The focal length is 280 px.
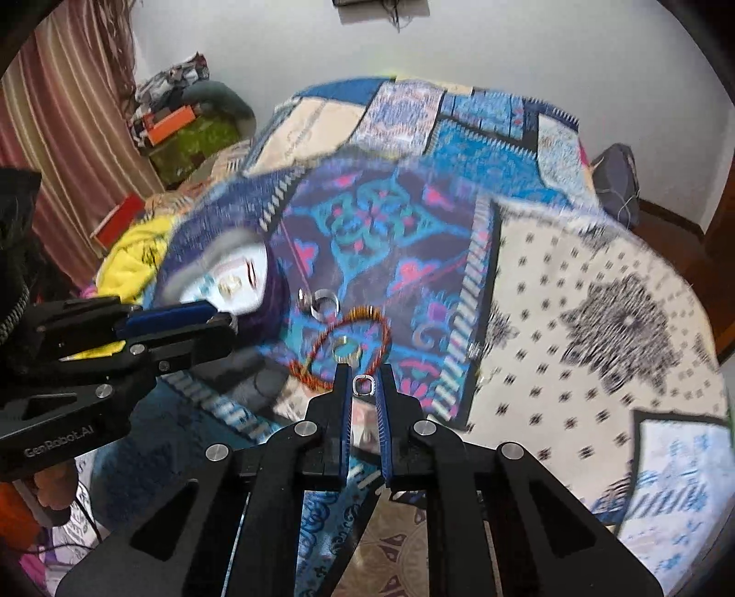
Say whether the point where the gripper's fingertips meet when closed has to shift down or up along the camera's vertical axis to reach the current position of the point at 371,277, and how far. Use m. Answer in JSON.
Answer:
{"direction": "up", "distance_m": 0.056}

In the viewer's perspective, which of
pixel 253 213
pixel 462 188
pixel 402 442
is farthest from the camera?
pixel 253 213

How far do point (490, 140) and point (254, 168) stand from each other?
0.48 m

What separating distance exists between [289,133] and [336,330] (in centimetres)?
53.2

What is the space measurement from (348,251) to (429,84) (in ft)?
2.09

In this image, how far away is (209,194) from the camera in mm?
404

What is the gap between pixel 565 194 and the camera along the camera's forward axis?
359 millimetres

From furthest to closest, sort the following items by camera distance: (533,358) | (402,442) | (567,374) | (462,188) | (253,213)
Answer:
(253,213), (462,188), (533,358), (567,374), (402,442)

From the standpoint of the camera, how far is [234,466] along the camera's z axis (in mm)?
63

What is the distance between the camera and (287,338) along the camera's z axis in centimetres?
19.7

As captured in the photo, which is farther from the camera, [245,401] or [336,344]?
[336,344]

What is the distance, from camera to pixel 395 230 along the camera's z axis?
21.9 centimetres

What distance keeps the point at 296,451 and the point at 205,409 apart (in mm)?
128

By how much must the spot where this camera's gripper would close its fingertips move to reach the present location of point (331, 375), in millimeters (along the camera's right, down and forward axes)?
(-18, 9, 47)

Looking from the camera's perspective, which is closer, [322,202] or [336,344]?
[336,344]

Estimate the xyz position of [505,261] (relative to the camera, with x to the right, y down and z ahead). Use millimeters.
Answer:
(111, -32, 194)

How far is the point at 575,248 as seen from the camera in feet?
0.61

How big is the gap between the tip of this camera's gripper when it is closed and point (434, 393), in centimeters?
5.7

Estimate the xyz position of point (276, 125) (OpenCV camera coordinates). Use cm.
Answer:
(-18.8, -40.8, 53.9)

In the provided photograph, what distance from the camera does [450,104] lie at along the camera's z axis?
50.1cm

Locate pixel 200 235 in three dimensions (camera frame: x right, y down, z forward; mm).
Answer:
(-177, -76, 278)

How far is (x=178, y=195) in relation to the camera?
835 millimetres

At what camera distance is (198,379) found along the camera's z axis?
0.17m

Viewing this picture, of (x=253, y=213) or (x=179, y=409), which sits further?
(x=253, y=213)

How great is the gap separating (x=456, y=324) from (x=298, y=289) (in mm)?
122

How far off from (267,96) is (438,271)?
67.13 inches

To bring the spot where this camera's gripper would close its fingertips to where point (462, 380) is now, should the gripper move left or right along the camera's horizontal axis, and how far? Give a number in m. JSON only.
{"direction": "right", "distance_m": 0.064}
